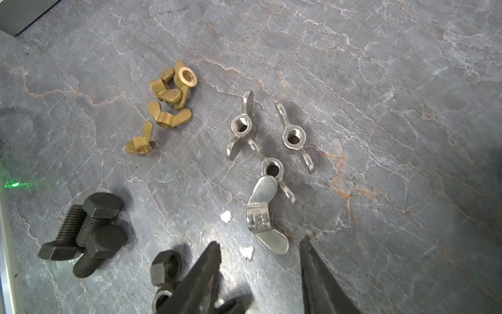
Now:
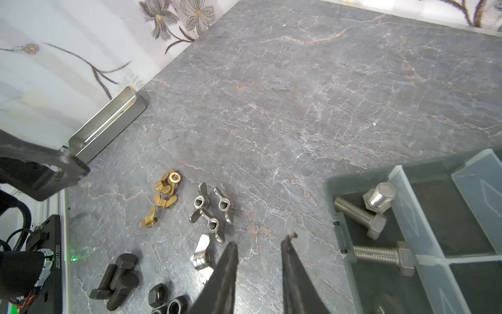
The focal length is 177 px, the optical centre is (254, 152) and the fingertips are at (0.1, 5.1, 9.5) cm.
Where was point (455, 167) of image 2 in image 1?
out of view
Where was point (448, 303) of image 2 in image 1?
out of view
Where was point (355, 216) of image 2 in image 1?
out of view
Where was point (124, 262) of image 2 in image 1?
[99, 208]
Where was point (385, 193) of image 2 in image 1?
out of view
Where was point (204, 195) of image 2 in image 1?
[250, 116]
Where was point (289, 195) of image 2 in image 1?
[416, 137]
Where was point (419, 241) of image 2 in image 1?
out of view
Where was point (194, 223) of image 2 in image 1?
[228, 160]
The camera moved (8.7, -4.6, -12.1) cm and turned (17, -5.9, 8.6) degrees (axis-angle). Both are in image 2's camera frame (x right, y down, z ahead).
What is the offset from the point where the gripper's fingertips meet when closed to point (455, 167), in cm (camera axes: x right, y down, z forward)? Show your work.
Match in image 1: out of view, so can't triangulate
Depth ≈ 17.7 cm
Right of the camera = (x − centre x) × depth ÷ focal length = (455 − 254) × 17.7 ÷ 177 = 20.1 cm
Down from the camera = (y − centre y) × depth ÷ focal length = (167 − 152) × 17.7 ÷ 177 = 1.5 cm
From the fingertips = (right, down, depth) − fingertips = (20.1, 1.5, 17.7) − (0.1, 5.1, 9.5) = (20.0, -3.6, 8.2) cm
Is that point where the fingertips would close? no
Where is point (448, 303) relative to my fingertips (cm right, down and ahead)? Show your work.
Match in image 1: out of view, so can't triangulate
Depth ≈ 13.4 cm
Right of the camera ≈ 14.7 cm
Down from the camera ≈ 10.7 cm
From the fingertips = (right, down, depth) − fingertips = (14.7, 10.7, 13.4) − (0.1, 5.1, 9.5) = (14.6, 5.6, 3.9) cm
Is that point where the fingertips would close? no
